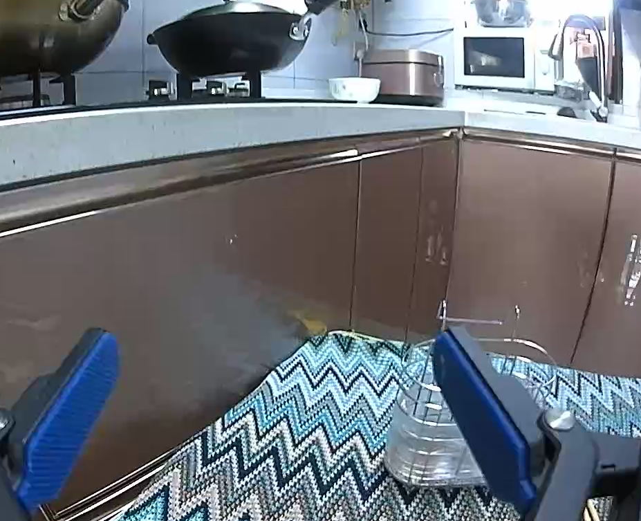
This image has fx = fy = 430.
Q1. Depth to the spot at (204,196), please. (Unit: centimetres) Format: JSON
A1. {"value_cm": 40}

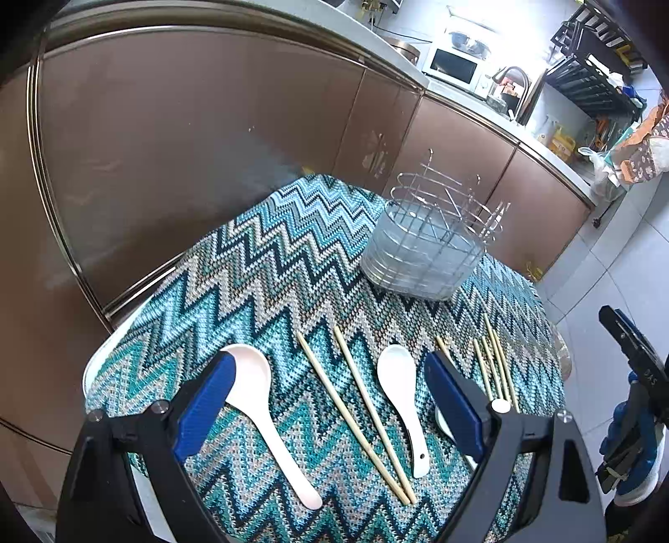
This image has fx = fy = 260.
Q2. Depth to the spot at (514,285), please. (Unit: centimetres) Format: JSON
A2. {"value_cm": 44}

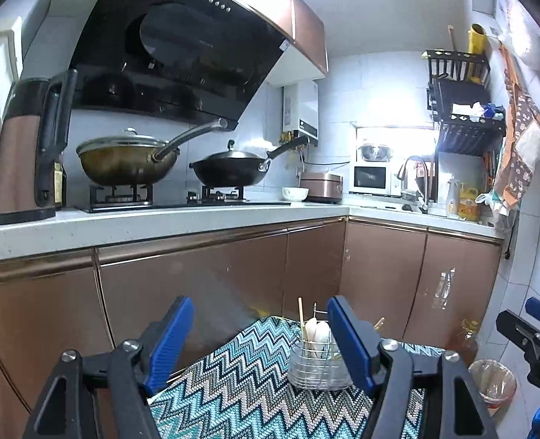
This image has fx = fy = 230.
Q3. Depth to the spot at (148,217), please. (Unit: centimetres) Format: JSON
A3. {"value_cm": 36}

